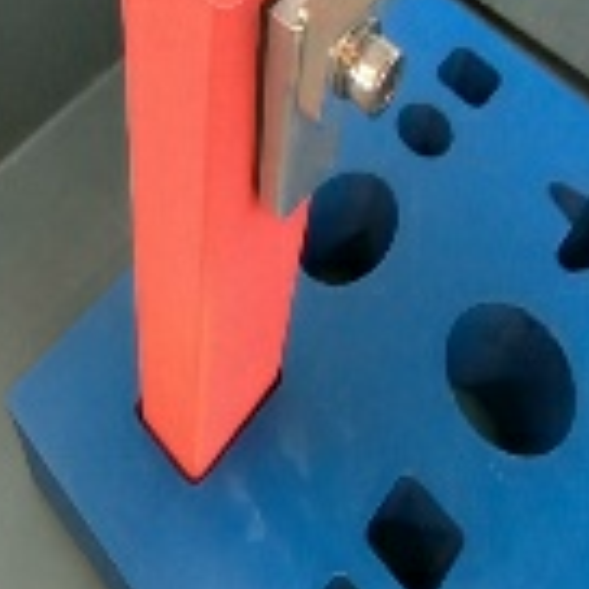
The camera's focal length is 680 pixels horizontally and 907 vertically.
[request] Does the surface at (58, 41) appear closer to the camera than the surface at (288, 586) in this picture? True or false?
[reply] false
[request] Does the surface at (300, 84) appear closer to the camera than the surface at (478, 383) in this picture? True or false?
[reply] true
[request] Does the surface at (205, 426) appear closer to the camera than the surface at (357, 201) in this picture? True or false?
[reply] true
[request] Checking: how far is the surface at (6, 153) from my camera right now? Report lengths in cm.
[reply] 29.6
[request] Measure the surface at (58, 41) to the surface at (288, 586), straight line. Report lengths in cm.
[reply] 21.2
